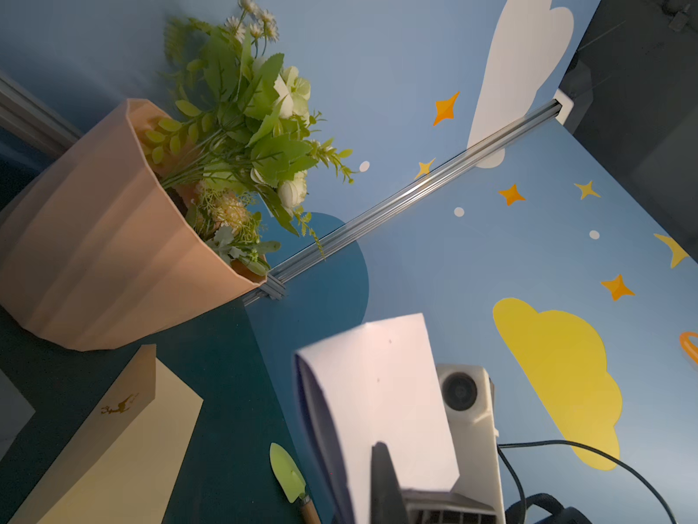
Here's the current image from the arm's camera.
> Estimate how far from the lens the spot at pixel (558, 103) is. Answer in millimetres. Just the number.
737
> Estimate how far from the lens the spot at pixel (553, 269) is. Answer in millimetres. Just the number.
621
> Estimate how far from the lens the spot at pixel (591, 250) is. Answer in millimetres. Just the number.
617
> Estimate how far from the lens the flower pot seen at (91, 236) is. Answer in millimetres. Just the number.
226
> Estimate how far from the lens the green toy shovel seen at (289, 472) is. Answer in millimetres. Just the number.
497
> Estimate how far from the lens the spot at pixel (579, 251) is. Answer in millimetres. Just the number.
622
> Going by depth from the camera, is the spot at pixel (524, 84) the nearer one relative to the spot at pixel (277, 60)?
no
